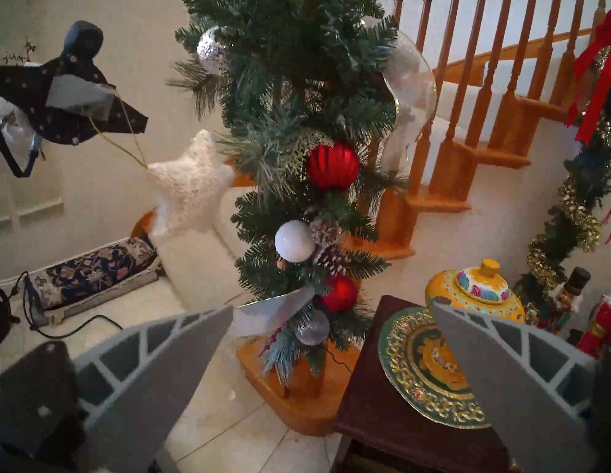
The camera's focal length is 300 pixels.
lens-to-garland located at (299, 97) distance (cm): 40
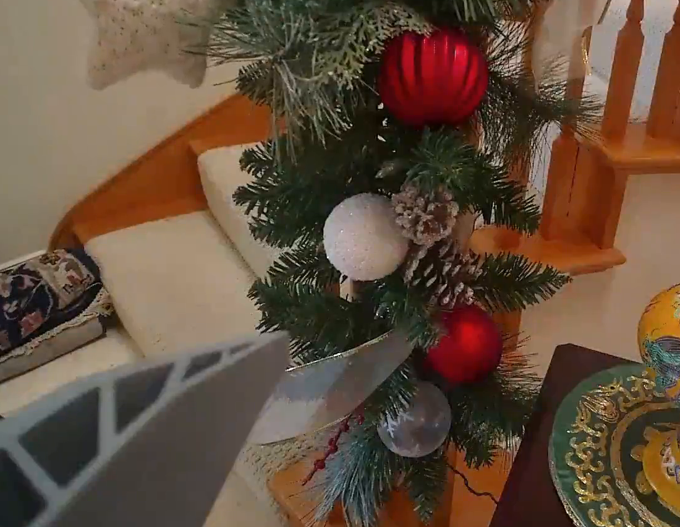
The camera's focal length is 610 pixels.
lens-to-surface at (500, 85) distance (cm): 43
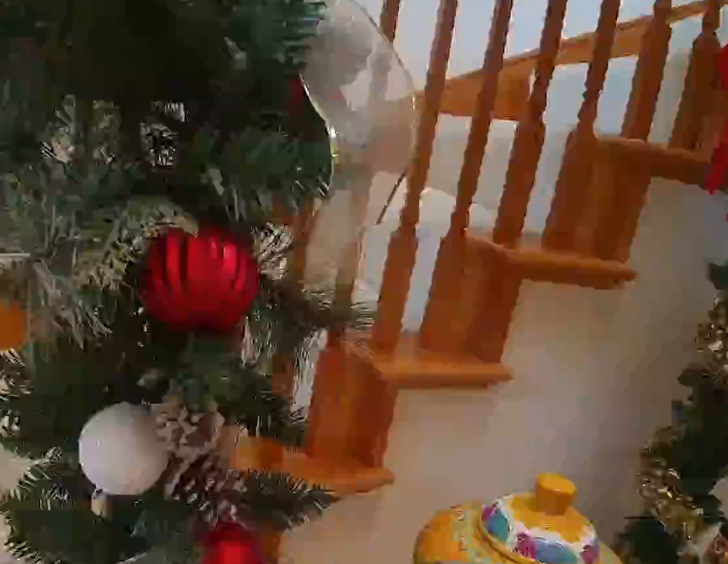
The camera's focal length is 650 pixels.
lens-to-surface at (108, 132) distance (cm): 39
